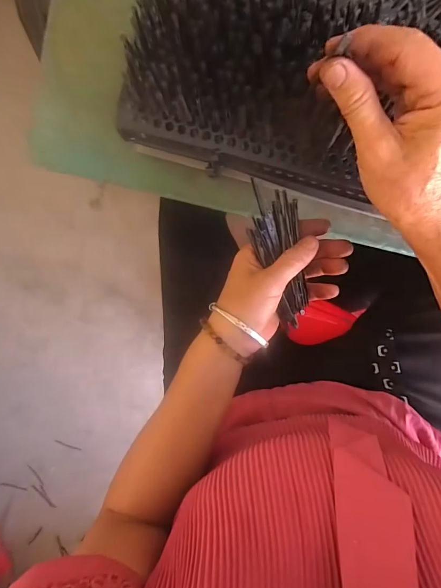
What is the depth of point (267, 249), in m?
0.290
